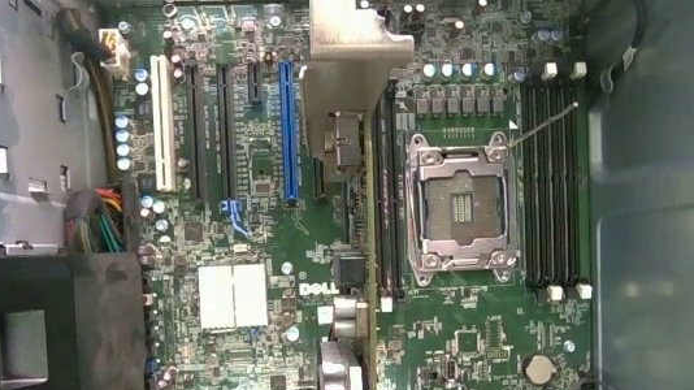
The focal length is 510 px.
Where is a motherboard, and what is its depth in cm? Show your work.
Pixel: (248, 228)
Opposite edges: (141, 204), (586, 188)
Span in pixels = √((586 − 141)² + (204 − 188)²) = 445 px
Actual span ≈ 30.2 cm
Depth = focal length × actual span ÷ span in pixels = 510 × 30.2 ÷ 445 = 34.6 cm
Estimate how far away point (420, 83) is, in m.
0.346
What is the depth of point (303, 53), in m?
0.342
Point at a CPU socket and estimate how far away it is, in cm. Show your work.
Pixel: (463, 228)
Opposite edges: (458, 148), (464, 270)
Span in pixels = √((464 − 458)² + (270 − 148)²) = 122 px
Actual span ≈ 8.3 cm
Depth = focal length × actual span ÷ span in pixels = 510 × 8.3 ÷ 122 = 34.7 cm
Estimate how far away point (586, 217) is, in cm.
35.3
